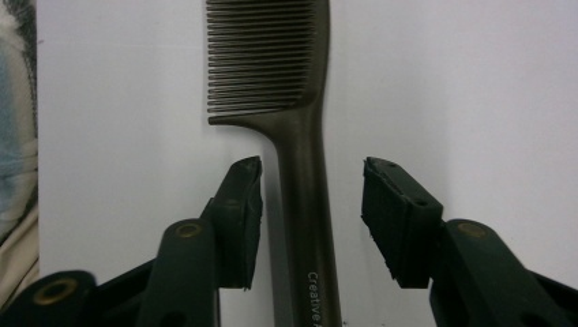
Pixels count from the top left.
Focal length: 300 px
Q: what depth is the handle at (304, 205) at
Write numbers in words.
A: eleven centimetres
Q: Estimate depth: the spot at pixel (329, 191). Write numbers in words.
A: thirteen centimetres
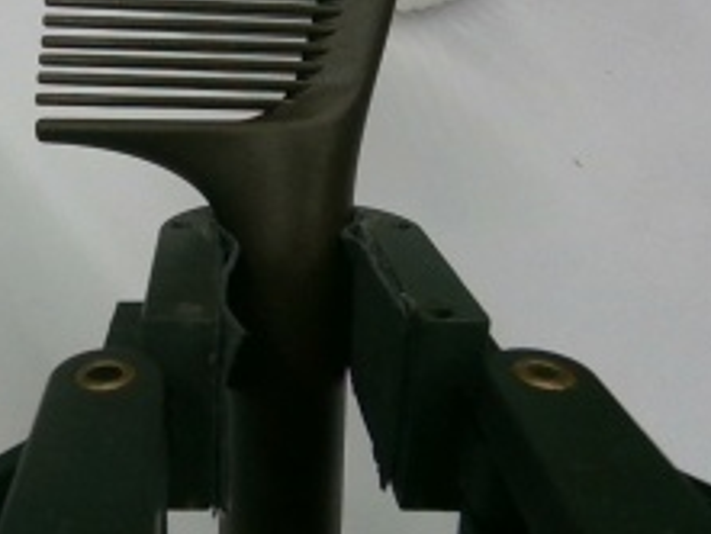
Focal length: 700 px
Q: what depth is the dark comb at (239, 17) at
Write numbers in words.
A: nine centimetres
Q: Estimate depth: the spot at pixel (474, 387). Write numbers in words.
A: eight centimetres
